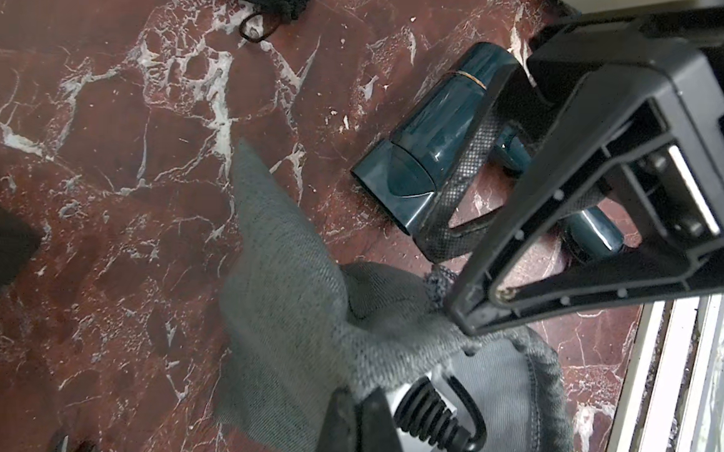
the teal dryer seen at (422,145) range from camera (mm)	323
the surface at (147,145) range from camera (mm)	355
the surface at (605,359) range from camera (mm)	384
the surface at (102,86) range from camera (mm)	355
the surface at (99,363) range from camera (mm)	336
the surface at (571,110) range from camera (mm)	114
